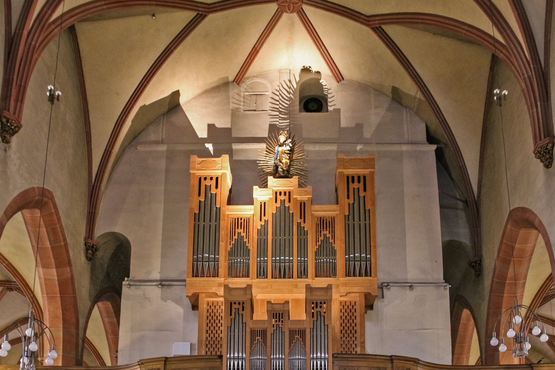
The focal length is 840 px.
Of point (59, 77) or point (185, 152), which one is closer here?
point (59, 77)

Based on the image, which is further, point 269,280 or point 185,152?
point 185,152

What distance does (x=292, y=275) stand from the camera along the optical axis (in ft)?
59.8

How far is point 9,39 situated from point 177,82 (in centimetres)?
654

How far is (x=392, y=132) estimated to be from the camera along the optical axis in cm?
2166

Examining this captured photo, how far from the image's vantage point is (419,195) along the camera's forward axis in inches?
814

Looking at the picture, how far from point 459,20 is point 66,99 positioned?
874 cm

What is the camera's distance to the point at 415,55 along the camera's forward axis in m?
20.4

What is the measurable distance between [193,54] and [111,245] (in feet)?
17.4

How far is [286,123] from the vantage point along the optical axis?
2199 centimetres

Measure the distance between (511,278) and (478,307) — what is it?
1.85 metres

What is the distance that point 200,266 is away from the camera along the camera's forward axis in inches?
726

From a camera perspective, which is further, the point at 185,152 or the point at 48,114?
the point at 185,152

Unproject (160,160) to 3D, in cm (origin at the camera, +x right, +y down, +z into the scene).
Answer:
(-298, -62, 2141)

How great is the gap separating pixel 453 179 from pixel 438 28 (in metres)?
4.76

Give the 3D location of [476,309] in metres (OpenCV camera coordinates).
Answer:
(4.96, 3.12, 20.85)

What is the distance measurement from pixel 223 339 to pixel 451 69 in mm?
8835

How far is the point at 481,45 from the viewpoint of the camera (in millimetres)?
18823

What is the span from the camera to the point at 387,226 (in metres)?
20.4

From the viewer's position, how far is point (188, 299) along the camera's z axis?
19397 millimetres

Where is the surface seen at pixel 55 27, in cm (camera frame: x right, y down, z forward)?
(-432, -307, 1644)
